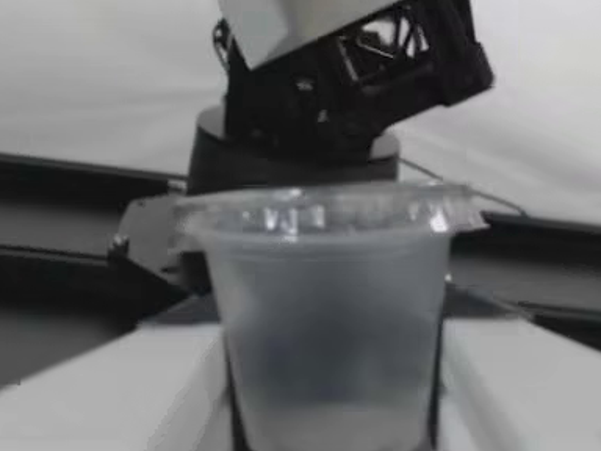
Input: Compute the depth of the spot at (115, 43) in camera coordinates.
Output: Close to 32.4 inches.
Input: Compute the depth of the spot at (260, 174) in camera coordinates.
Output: Close to 19.7 inches.
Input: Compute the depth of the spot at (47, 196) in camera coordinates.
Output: Close to 27.4 inches.
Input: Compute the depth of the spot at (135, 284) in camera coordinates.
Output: Close to 21.4 inches.
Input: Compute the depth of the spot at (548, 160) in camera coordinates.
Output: Close to 31.2 inches.
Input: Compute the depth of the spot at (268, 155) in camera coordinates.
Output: Close to 19.9 inches.
